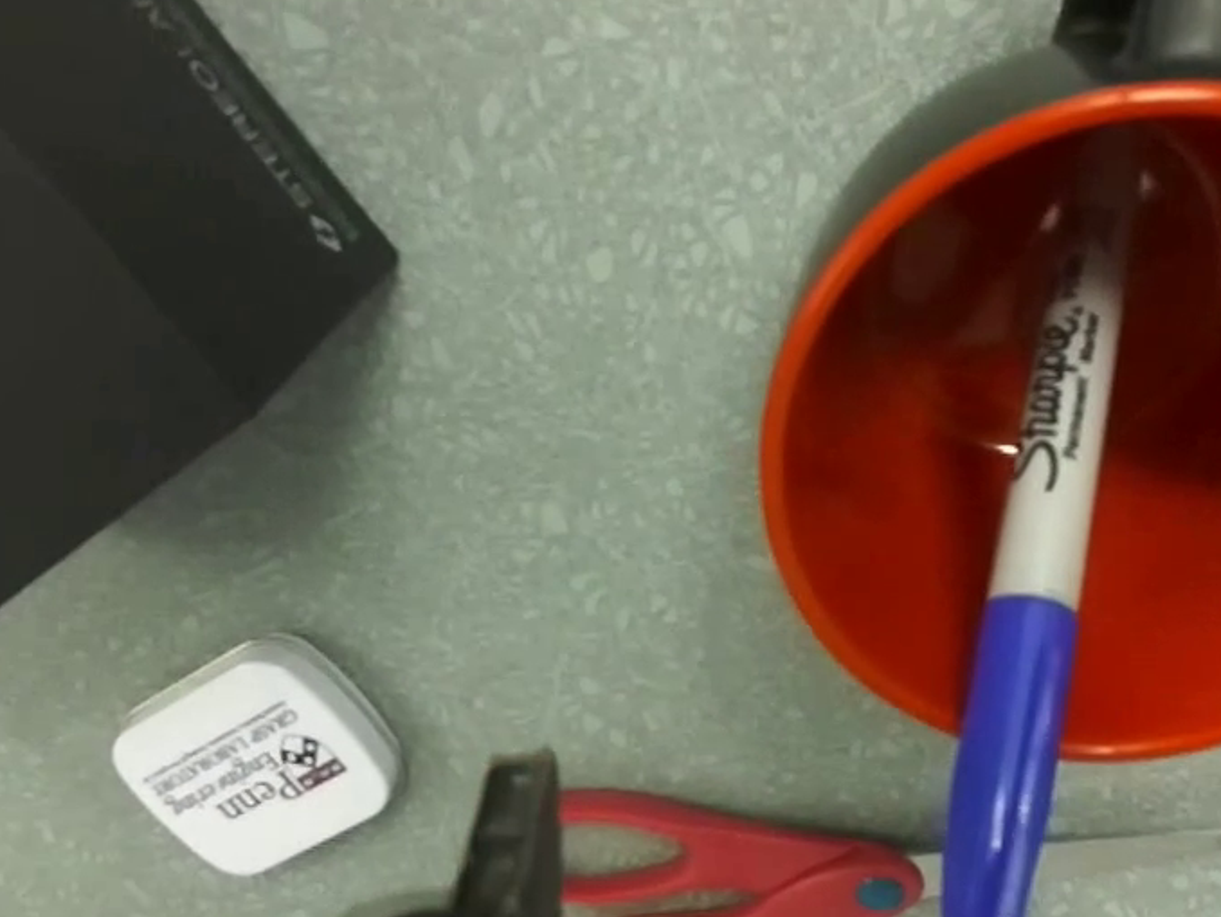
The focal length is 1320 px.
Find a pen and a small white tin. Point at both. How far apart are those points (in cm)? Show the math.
Pen: pixel (1018, 764), depth ≈ 17.0 cm
Small white tin: pixel (260, 761), depth ≈ 30.3 cm
Gap across the image ≈ 13.7 cm
Depth gap = 30.3 − 17.0 = 13.3 cm
Straight-line distance = √(gap across the image² + depth gap²) = √(13.7² + 13.3²) = 19.1 cm
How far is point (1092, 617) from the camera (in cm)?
20.5
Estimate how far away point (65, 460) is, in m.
0.19
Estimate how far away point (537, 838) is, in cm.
13.8
